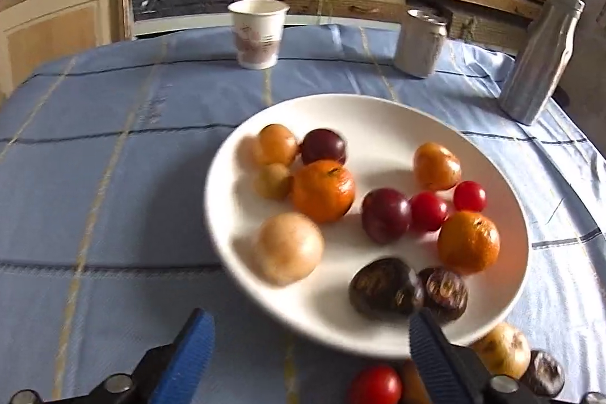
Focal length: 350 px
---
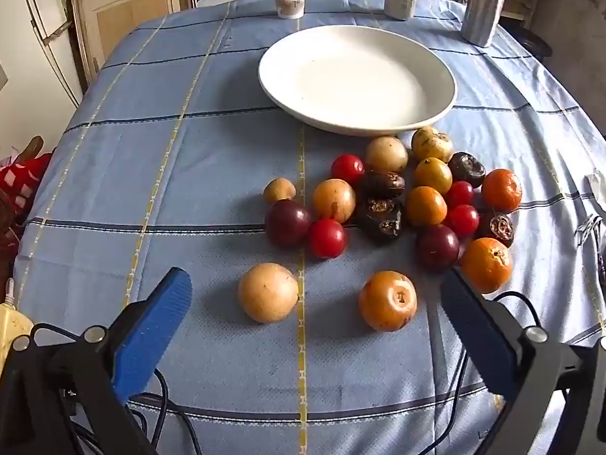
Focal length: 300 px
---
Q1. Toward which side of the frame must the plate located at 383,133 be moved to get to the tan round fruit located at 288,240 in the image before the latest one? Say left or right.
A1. left

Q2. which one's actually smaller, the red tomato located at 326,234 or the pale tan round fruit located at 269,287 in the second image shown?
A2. the red tomato

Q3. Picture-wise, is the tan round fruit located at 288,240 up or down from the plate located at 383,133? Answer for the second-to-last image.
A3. down

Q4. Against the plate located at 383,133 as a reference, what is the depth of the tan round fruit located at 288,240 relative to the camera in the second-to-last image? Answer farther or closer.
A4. closer

